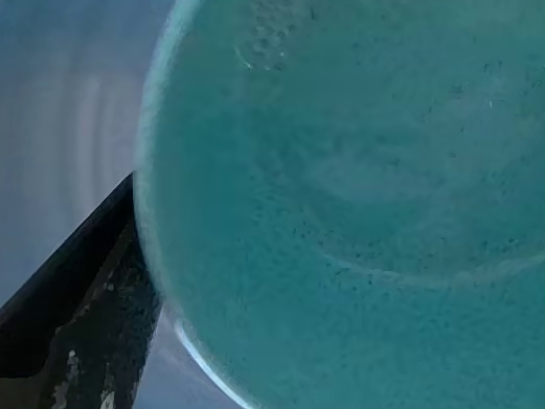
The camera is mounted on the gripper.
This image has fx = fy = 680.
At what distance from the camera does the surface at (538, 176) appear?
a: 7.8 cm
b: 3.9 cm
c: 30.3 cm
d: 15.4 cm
d
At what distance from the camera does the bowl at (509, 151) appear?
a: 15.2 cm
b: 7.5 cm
a
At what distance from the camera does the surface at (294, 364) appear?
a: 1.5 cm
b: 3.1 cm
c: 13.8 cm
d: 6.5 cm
c
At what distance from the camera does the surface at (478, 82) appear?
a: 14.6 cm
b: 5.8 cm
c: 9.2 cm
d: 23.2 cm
a
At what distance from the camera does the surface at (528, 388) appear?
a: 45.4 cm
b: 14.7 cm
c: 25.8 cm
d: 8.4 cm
b
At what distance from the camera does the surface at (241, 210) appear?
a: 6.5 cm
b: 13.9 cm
b
